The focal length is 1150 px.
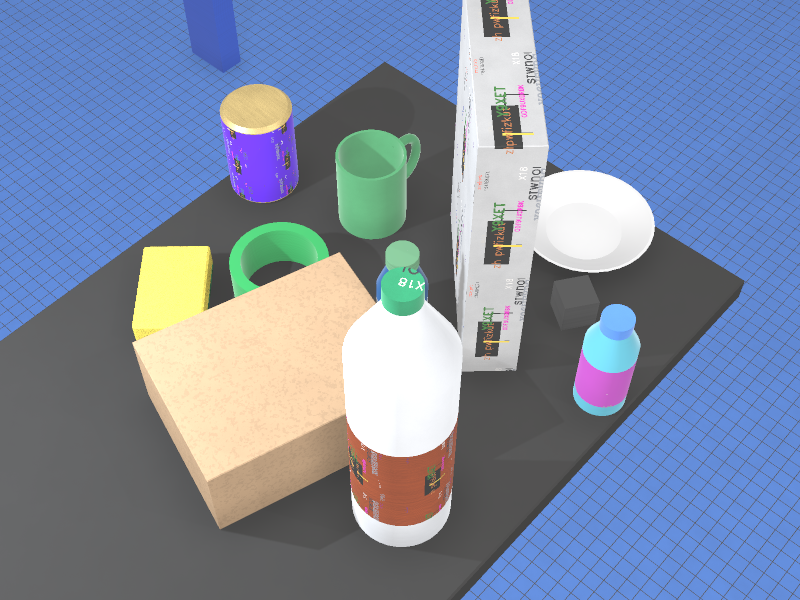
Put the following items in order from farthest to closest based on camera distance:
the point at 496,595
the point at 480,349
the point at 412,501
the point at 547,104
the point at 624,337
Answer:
the point at 547,104 > the point at 496,595 > the point at 480,349 > the point at 624,337 > the point at 412,501

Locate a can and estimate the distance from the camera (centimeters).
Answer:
(260, 142), 116.3 centimeters

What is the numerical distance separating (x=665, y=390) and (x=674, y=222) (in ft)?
1.44

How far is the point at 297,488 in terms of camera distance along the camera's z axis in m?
1.02

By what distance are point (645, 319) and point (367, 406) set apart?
0.42 meters

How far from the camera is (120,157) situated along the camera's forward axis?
101.84 inches

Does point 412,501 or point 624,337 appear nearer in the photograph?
point 412,501

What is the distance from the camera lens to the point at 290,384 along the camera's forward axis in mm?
993

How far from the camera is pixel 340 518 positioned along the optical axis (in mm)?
1011

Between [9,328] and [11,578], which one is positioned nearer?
[11,578]

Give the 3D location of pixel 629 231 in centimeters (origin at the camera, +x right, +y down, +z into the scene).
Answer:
(24.1, -7.2, 120.5)

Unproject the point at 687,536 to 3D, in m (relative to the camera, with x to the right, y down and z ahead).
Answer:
(0.506, 0.417, 2.022)

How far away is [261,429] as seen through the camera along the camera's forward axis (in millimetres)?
965

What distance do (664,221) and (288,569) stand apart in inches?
66.20

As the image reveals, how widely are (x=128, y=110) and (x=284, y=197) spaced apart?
1559mm

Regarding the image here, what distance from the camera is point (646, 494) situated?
2.07 meters

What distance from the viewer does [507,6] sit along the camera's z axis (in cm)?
96.8

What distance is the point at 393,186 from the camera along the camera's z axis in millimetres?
1156

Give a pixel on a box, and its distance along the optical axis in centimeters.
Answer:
(259, 387), 99.1 centimeters
